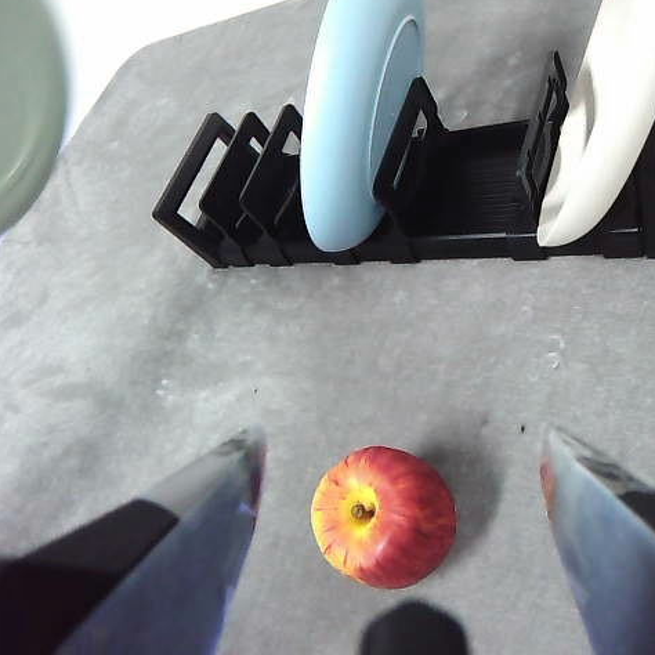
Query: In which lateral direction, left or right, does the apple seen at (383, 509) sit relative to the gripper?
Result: left
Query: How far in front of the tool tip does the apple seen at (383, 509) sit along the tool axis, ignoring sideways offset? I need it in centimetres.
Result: roughly 13.6 cm
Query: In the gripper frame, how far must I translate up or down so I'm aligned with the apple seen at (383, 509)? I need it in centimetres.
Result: 12.4 cm down
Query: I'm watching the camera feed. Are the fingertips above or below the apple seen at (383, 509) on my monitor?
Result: above
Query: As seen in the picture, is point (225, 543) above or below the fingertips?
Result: below
